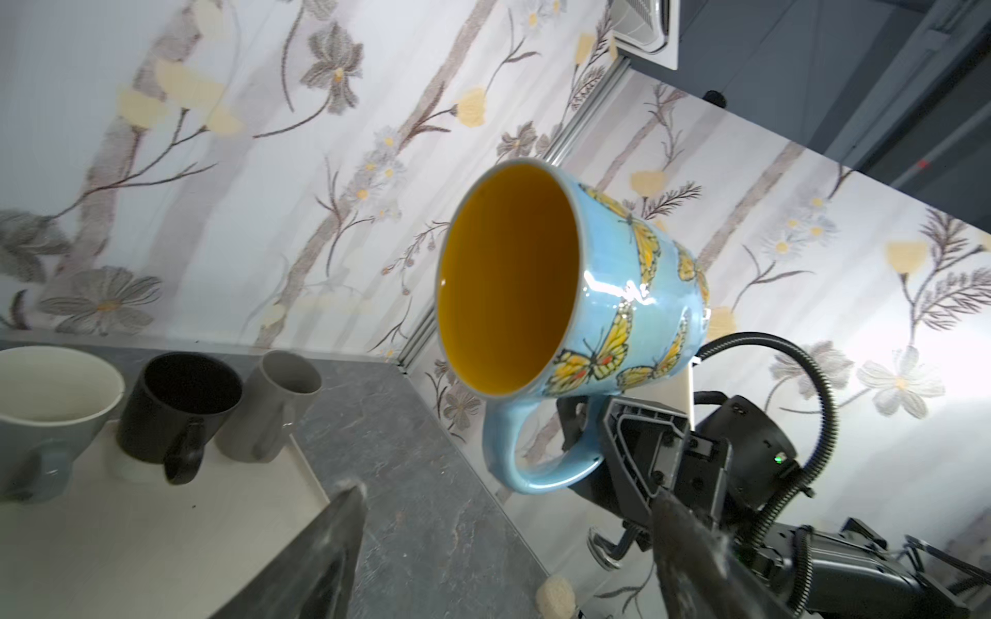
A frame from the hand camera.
Q: Which direction, left or right, aligns the end effector with the beige tray at (125, 549)?
A: left
Q: From the wrist camera's point of view, how high or low is the beige tray at (125, 549) relative to the gripper's aim? A rough figure will do.
A: down: 23 cm
Q: How far ahead of the fingertips is the beige tray at (125, 549), measured along the gripper's pointing direction? A rough figure will do.
A: 12 cm
